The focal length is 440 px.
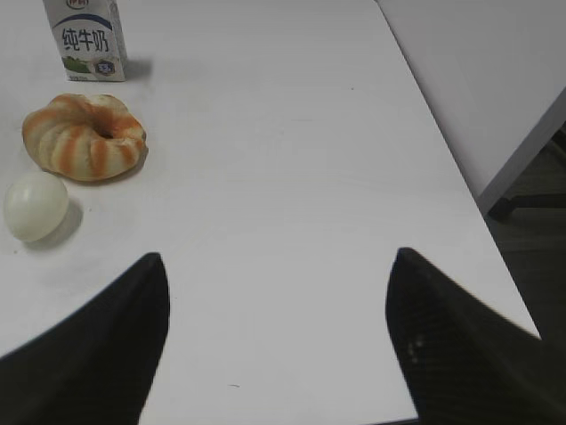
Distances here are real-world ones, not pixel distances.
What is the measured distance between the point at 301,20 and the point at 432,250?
0.405 meters

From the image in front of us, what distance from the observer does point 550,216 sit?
1.457 meters

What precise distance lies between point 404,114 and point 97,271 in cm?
36.8

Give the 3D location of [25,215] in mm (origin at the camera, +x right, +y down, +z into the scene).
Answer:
(-202, 2, 348)

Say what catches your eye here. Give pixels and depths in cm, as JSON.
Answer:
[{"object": "bun", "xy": [84, 136], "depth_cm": 40.8}, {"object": "milk carton", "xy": [84, 38], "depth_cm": 48.2}, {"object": "egg", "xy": [36, 206], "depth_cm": 35.1}]

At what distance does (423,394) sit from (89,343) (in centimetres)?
7.3

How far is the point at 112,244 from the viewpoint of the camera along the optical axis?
39.7 cm

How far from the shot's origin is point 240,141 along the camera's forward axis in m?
0.481

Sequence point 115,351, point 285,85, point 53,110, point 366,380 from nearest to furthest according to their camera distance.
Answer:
point 115,351 → point 366,380 → point 53,110 → point 285,85

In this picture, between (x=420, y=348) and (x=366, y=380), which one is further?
(x=366, y=380)

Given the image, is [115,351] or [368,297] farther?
[368,297]

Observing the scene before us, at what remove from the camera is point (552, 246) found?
1385 mm

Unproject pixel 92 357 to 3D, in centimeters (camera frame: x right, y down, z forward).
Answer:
(-3.1, 2.4, 7.4)

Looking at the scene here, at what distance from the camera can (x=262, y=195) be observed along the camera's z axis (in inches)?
17.19

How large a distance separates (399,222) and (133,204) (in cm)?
25.6

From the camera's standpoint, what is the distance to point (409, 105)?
1.709 feet

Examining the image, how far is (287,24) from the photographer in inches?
24.66

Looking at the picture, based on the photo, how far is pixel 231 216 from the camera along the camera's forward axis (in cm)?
42.1
